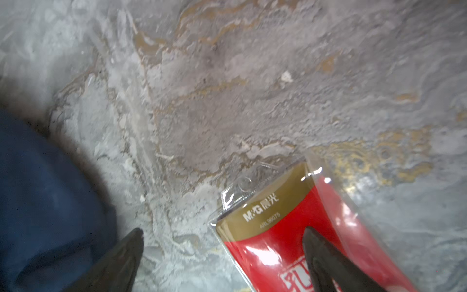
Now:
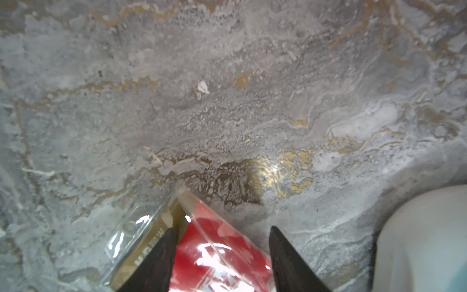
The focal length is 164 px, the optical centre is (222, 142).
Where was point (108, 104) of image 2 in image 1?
[209, 103]
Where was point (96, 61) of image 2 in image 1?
[202, 72]
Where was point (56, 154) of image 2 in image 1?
[175, 143]
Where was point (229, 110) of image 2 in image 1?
[314, 94]
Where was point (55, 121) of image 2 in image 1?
[175, 119]
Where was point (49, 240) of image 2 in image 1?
[168, 207]
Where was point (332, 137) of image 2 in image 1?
[463, 109]
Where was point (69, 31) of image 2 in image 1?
[186, 54]
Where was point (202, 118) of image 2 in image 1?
[286, 104]
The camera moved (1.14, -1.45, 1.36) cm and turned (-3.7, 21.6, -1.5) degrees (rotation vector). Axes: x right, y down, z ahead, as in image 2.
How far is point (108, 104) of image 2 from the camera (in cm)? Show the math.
In image 1: (209, 103)
Lens distortion: small
Without the rotation = (209, 103) rotated by (3.7, -21.6, 1.5) degrees = (142, 85)
Parallax in x = 142 − 108 = 34 px
Pixels from centre = 142 − 222 = -80 px
Depth = (focal length × move right − pixels from centre × move ahead) ÷ parallax = (164 × 1.14 − (-80) × 1.36) ÷ 34 = (186.96 − (-108.8)) ÷ 34 = 295.76 ÷ 34 = 8.7 cm
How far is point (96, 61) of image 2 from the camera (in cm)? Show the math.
In image 1: (202, 72)
Lens distortion: small, but non-square pixels can throw off triangulation
Depth by eye ≈ 8.2 cm
